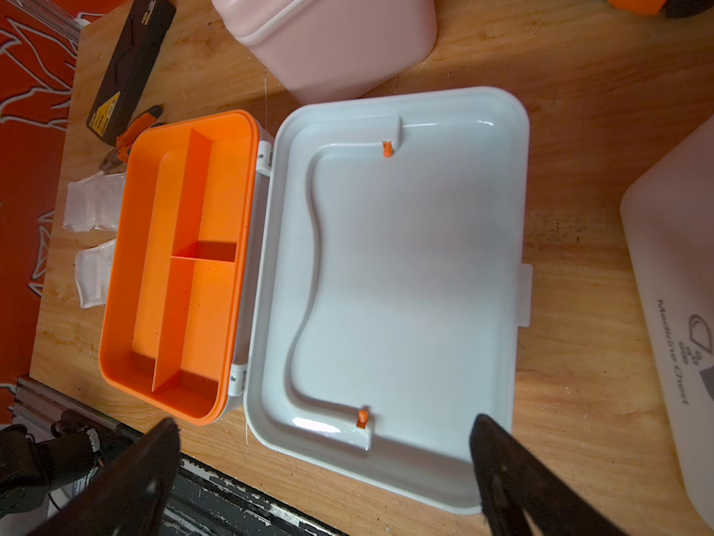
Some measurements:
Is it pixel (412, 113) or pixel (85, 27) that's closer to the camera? pixel (412, 113)
